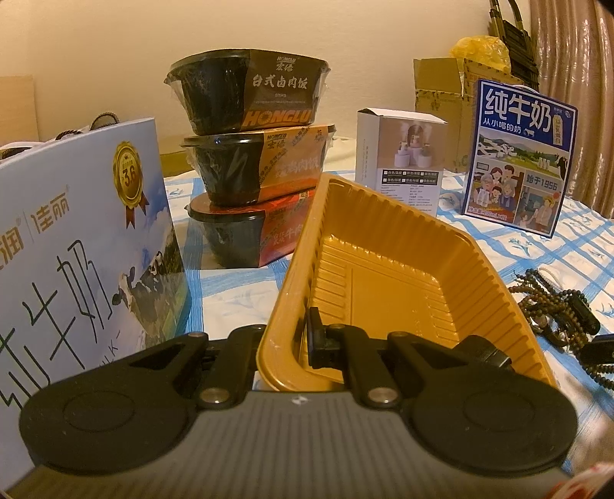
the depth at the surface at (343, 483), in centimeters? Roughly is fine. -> It's roughly 3 cm from the lens.
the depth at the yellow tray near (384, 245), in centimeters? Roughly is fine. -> It's roughly 33 cm from the lens.
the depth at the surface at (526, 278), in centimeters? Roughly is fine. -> It's roughly 31 cm from the lens.
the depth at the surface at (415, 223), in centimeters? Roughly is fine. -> It's roughly 32 cm from the lens.
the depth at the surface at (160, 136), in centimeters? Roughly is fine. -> It's roughly 102 cm from the lens.
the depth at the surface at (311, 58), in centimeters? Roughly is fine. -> It's roughly 29 cm from the lens.
